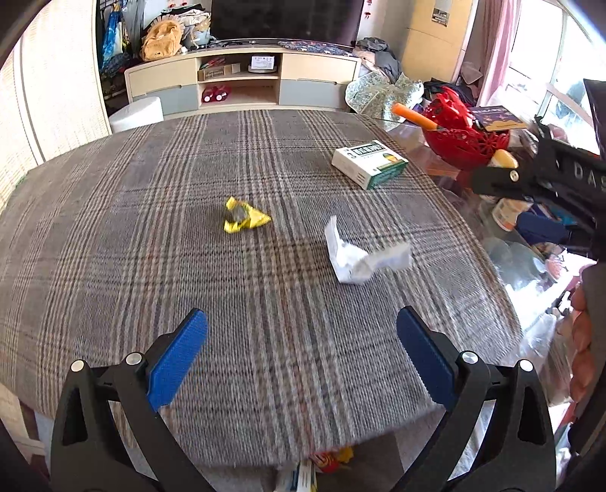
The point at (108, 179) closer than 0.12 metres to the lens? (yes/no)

No

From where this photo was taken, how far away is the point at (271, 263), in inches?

7.9 inches

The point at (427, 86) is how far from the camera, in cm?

114.9 centimetres

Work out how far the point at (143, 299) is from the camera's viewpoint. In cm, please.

16.1 centimetres

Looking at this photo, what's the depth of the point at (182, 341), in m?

0.081 metres

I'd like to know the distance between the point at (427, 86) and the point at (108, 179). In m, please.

1.741 metres

